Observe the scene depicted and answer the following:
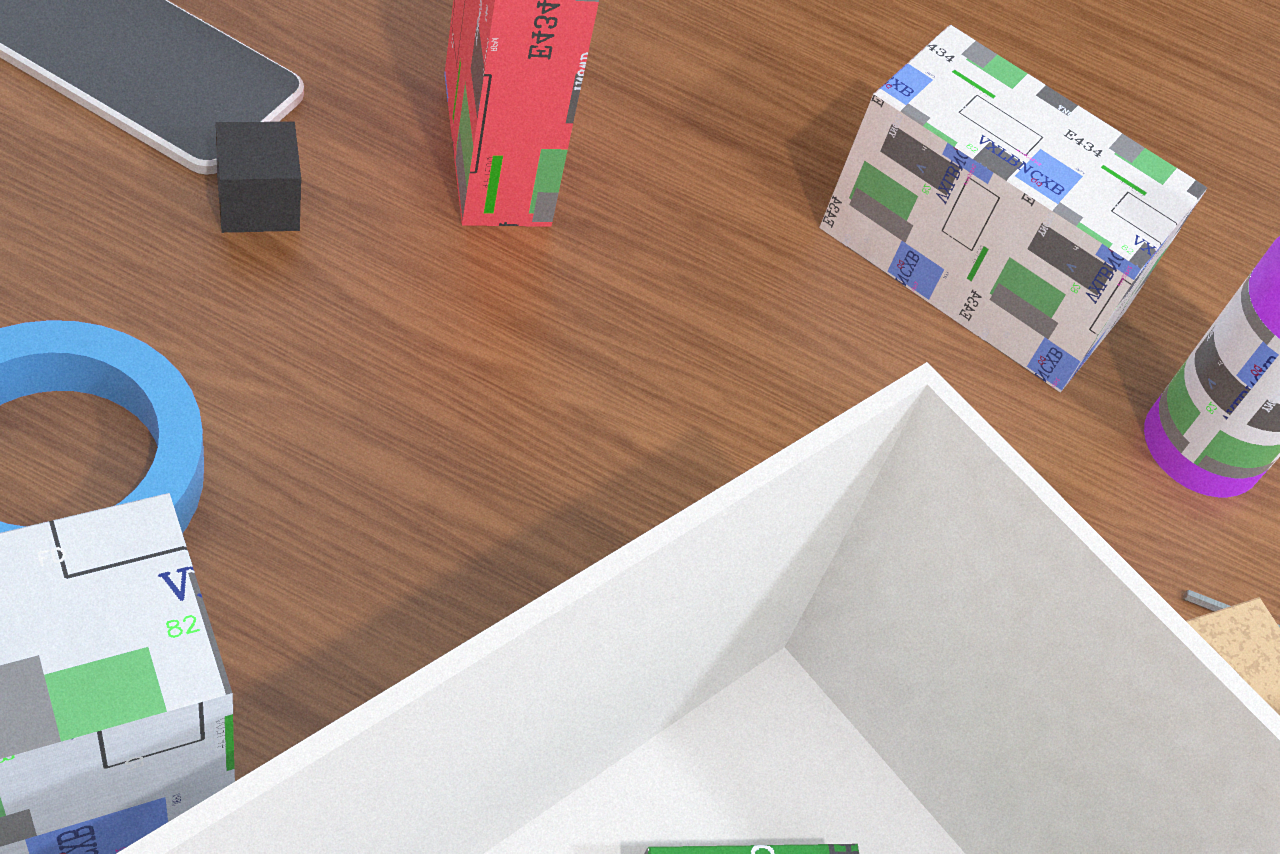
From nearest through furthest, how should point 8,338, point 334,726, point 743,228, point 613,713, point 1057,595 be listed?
point 334,726 < point 1057,595 < point 613,713 < point 8,338 < point 743,228

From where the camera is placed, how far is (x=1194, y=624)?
1.960ft

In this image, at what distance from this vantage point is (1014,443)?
0.709 meters

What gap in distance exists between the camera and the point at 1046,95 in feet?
2.337

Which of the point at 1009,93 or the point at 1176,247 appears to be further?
the point at 1176,247

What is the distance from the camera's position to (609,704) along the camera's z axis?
20.65 inches

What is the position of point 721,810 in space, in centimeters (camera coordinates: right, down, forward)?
(2.9, 13.4, 58.4)

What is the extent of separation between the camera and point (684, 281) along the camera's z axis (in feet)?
2.386

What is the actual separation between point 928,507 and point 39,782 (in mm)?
269

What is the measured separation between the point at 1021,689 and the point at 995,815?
0.065 meters

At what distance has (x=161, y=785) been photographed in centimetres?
43.9

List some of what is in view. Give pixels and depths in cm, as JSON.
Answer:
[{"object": "block", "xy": [258, 176], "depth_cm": 67.4}]

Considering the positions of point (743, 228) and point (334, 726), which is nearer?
point (334, 726)

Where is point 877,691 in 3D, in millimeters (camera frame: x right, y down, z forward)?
(84, 94, 590)

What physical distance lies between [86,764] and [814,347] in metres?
0.392

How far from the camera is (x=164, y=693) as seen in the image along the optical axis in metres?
0.408

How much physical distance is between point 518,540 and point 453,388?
7.5 cm

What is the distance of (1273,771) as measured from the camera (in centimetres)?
45.1
